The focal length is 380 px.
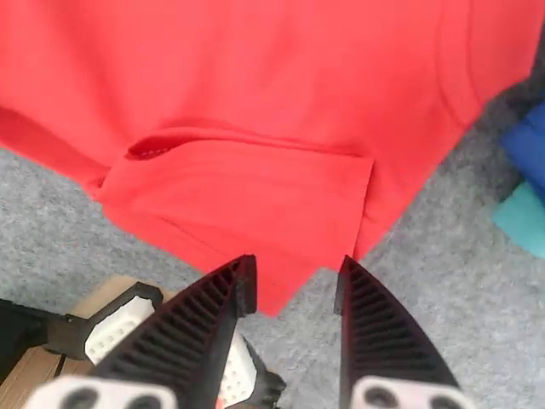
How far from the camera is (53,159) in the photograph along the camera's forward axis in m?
0.17

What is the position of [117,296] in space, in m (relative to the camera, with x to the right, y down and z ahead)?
(-0.102, 0.057, 0.241)

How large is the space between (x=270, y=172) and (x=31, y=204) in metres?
0.13

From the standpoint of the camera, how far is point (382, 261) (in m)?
0.20

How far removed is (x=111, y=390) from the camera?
0.07 meters

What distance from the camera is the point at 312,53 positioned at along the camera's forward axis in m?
0.14

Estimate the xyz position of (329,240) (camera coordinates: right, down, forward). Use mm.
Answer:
(23, 17, 179)

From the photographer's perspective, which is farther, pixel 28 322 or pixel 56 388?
pixel 28 322

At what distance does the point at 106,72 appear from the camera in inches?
6.22

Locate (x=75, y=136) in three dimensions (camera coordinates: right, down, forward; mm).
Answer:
(-94, -31, 176)

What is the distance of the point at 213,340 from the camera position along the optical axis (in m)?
0.09

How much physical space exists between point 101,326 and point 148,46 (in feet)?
0.57

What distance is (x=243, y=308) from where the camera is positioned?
12.4cm

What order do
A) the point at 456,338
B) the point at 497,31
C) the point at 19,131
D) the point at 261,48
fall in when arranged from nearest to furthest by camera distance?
the point at 497,31 < the point at 261,48 < the point at 19,131 < the point at 456,338

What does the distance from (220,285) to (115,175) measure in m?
0.08

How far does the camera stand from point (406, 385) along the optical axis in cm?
7.5

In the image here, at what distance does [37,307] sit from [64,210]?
91 millimetres

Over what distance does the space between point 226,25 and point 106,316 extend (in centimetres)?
19.2

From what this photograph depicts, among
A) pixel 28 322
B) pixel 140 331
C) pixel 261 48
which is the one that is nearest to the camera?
pixel 140 331

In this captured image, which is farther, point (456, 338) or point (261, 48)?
point (456, 338)

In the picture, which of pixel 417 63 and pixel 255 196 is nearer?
pixel 417 63

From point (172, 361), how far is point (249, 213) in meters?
0.10

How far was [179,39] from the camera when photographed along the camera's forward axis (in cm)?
14.8
